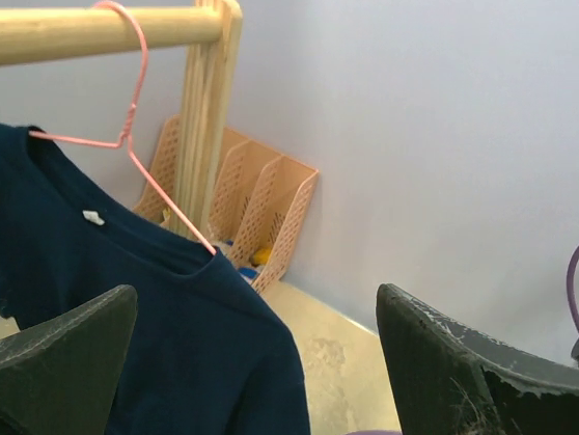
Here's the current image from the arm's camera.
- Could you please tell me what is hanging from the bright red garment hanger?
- The hanger is actually pale pink, and a dark navy garment is hanging from it.
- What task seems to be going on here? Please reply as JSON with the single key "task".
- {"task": "handling clothing on a hanger at a wooden rack"}
- Which is nearest the camera out of the spot at pixel (419, 83) and the spot at pixel (222, 272)? Use a full sentence.
- Out of the spot at pixel (419, 83) and the spot at pixel (222, 272), closest to the camera is the spot at pixel (222, 272).
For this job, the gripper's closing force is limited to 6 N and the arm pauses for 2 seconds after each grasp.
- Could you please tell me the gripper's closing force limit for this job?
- The gripper's closing force is limited to 6 N.
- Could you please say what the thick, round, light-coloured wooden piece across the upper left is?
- The rail of a clothes rack
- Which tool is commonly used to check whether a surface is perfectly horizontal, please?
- A spirit level
- Which is further off, the spot at pixel (476, 142) or the navy t-shirt at (149, 336)? Use a full sentence.
- Out of the spot at pixel (476, 142) and the navy t-shirt at (149, 336), the one further from the camera is the spot at pixel (476, 142).
